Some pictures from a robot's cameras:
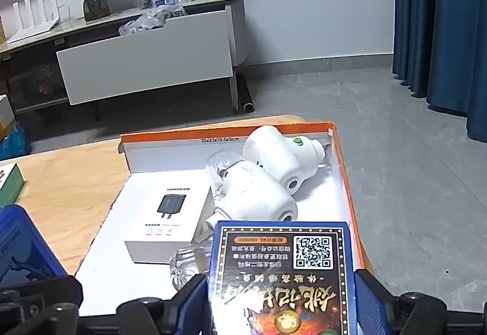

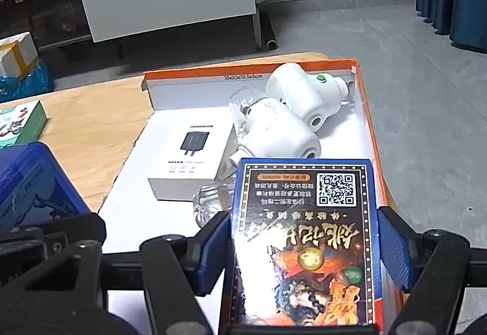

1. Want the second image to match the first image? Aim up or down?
up
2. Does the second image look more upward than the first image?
no
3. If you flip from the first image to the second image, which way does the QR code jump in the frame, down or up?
up
